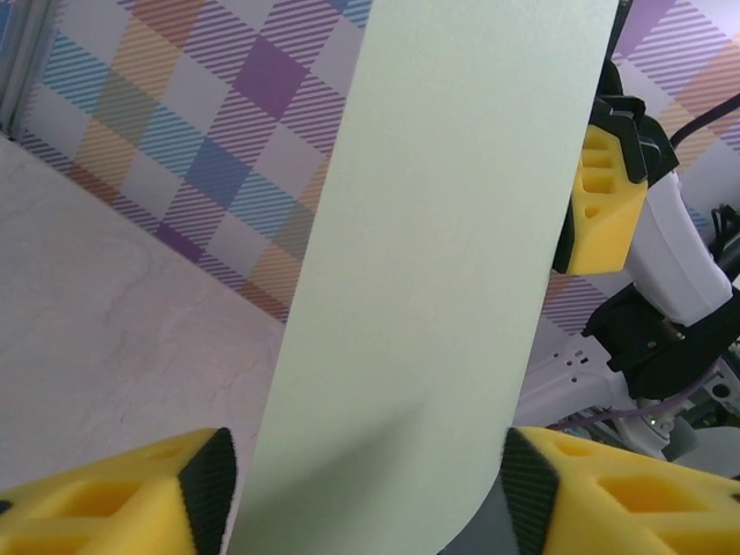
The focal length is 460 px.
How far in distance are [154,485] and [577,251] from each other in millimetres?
131

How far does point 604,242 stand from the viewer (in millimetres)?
148

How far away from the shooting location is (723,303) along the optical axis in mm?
386

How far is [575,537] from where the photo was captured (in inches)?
2.51

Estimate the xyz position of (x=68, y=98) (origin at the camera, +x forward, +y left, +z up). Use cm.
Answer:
(73.4, 48.1, 29.4)

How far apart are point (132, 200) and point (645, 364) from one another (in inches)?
31.19

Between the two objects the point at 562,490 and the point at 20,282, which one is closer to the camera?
the point at 562,490

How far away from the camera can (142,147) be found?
0.750m

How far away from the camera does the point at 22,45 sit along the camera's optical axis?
680 millimetres

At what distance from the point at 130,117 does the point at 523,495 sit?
2.711ft

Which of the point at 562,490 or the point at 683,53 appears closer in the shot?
the point at 562,490

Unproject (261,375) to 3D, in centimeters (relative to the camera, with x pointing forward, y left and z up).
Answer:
(62.9, 14.1, -13.3)

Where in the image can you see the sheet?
[452,254]

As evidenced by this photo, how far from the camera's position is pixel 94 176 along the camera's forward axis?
780mm

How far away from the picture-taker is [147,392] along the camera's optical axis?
498 mm

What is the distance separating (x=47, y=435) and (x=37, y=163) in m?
0.474

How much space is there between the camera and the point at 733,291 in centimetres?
38.7

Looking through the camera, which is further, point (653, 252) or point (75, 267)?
point (75, 267)
